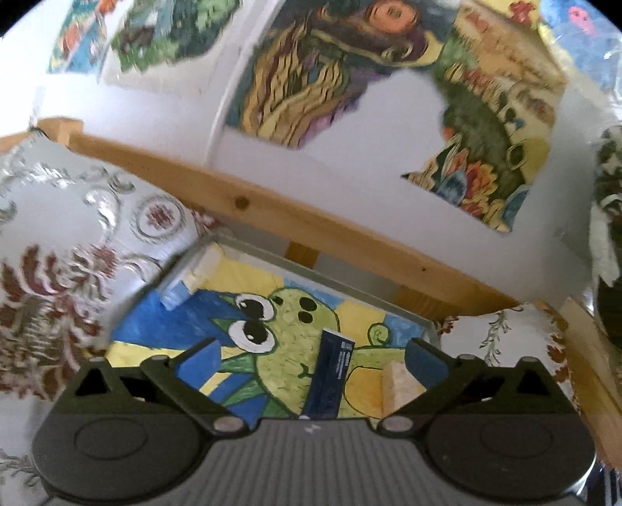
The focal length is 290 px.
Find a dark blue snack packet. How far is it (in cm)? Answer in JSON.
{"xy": [329, 376], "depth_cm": 31.0}
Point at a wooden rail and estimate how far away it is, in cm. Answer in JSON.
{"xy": [311, 230], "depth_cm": 40.9}
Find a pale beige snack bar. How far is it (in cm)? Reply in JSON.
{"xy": [397, 385], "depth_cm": 30.3}
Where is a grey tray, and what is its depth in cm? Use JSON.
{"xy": [323, 282], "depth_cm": 41.1}
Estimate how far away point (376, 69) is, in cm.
35.8
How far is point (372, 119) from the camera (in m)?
0.395
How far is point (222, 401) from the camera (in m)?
0.252
